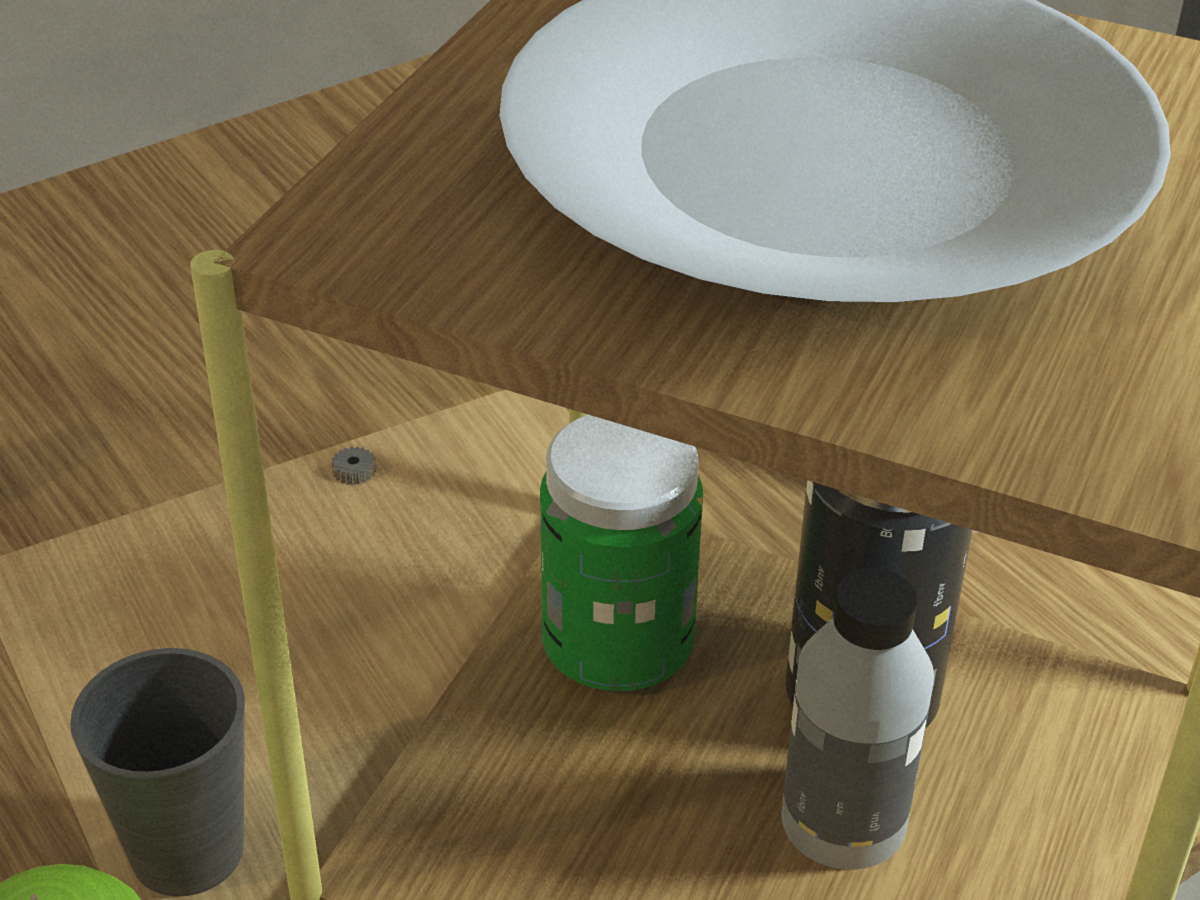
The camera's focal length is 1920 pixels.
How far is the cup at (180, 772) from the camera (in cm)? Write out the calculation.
Actual size: about 6.0 cm
Endpoints: (88, 772), (243, 772)
Size in the image = 243 - 88 = 155 px
Depth = focal length * actual size / size in the image = 1920 * 6.0 / 155 = 74.3 cm
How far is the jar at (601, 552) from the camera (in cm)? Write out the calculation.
Actual size: about 6.7 cm
Endpoints: (541, 549), (698, 558)
Size in the image = sqrt((698 - 541)^2 + (558 - 549)^2) = 157 px
Depth = focal length * actual size / size in the image = 1920 * 6.7 / 157 = 81.9 cm
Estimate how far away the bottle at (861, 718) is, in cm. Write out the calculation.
Actual size: about 5.0 cm
Endpoints: (793, 707), (924, 729)
Size in the image = sqrt((924 - 793)^2 + (729 - 707)^2) = 133 px
Depth = focal length * actual size / size in the image = 1920 * 5.0 / 133 = 72.2 cm
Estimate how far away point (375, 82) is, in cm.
128.3
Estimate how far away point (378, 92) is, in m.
1.273
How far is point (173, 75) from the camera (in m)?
3.103
